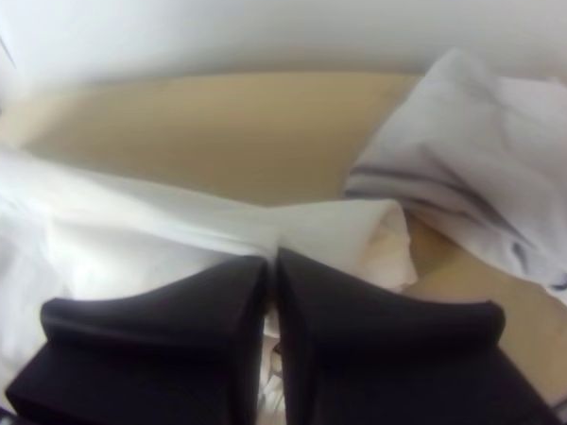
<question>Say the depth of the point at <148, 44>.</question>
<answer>about 0.580 m</answer>
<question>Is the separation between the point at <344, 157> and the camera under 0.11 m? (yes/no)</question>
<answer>no</answer>
